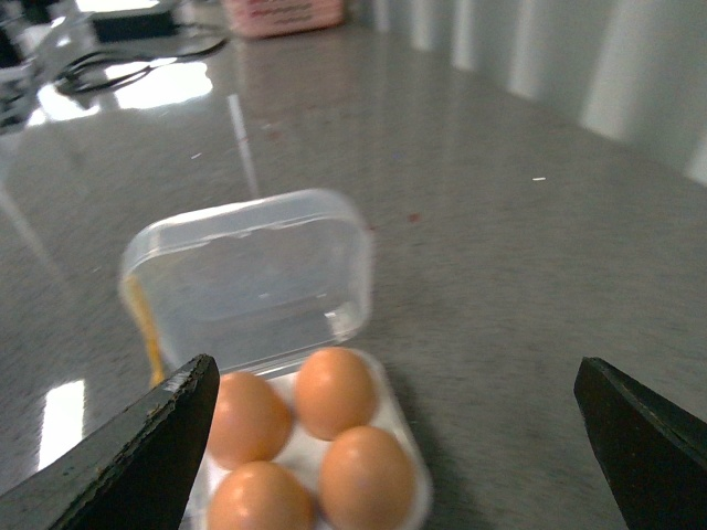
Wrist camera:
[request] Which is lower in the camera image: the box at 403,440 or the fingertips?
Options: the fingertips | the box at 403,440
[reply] the box at 403,440
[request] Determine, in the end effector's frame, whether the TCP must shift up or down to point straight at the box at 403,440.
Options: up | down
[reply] down
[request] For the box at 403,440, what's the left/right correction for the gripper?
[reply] Right: 1.4 cm
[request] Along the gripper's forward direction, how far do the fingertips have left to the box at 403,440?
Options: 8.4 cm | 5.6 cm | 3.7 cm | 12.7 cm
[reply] 5.6 cm
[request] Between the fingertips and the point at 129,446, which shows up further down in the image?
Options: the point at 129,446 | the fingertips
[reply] the point at 129,446
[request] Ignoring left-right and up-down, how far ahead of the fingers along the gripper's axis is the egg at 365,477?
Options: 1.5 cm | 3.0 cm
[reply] 3.0 cm
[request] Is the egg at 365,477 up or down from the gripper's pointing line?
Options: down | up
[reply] down
